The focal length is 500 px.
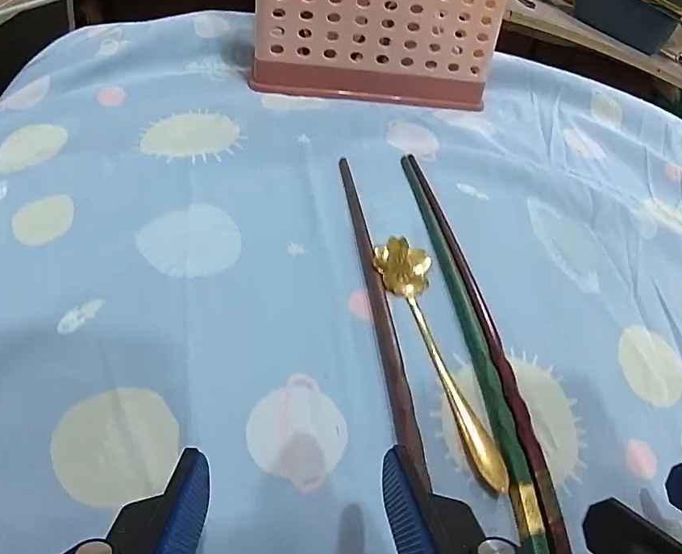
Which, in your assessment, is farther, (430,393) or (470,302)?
(470,302)

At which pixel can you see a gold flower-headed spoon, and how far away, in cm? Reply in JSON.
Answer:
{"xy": [434, 354], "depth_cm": 19.8}

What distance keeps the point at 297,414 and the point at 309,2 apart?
0.277 metres

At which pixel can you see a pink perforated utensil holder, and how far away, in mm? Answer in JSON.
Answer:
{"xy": [373, 22], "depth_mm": 319}

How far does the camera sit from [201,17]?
0.376m

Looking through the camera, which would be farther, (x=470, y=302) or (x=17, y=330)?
(x=470, y=302)

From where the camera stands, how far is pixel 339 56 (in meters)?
0.337

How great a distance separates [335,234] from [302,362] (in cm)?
7.7

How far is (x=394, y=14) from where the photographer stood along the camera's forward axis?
0.316 m

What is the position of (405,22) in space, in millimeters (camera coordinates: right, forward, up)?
(49, 322, 183)

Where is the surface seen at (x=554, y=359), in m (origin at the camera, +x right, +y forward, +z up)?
(0.096, 0.205, -0.034)

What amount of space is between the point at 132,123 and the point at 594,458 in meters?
0.316

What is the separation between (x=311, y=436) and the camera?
165 mm

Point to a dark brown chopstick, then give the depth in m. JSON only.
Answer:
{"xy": [377, 306], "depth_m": 0.209}

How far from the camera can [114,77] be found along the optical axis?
331mm

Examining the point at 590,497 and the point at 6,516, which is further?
the point at 590,497

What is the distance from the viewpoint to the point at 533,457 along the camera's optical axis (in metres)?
0.164

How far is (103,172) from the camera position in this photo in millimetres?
251

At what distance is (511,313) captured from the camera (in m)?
0.220

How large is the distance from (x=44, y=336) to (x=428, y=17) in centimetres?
31.6
